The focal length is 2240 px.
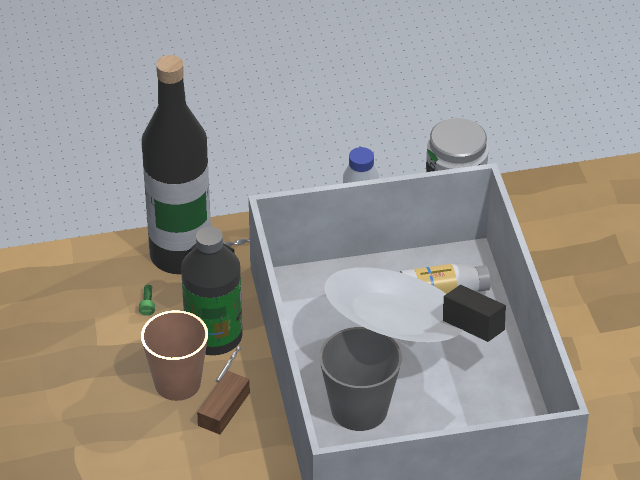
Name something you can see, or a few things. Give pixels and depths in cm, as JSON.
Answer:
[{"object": "bolt", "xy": [147, 302], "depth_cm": 264.8}, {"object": "bottle", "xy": [214, 290], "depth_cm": 253.8}]

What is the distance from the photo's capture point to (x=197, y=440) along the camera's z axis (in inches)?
99.34

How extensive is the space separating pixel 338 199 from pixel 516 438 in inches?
16.10

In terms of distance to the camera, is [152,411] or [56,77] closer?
[152,411]

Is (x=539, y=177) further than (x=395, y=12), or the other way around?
(x=395, y=12)

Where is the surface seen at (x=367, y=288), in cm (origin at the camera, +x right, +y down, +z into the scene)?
(5.5, 5.6, 258.9)

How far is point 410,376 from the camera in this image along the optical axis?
2588 mm

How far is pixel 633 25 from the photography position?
428.1cm

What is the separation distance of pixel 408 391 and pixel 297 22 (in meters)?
1.818

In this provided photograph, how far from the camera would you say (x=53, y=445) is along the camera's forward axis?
8.260 feet

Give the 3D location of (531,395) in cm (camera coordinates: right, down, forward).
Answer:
(24.2, 17.8, 256.8)

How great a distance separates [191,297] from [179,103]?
0.726 ft

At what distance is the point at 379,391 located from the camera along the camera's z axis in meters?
2.472

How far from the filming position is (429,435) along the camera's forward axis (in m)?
2.373

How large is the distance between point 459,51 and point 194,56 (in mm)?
499

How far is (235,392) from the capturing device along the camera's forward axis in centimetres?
254.2

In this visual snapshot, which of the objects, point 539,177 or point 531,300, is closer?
point 531,300

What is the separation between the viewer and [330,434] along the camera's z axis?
2.526m
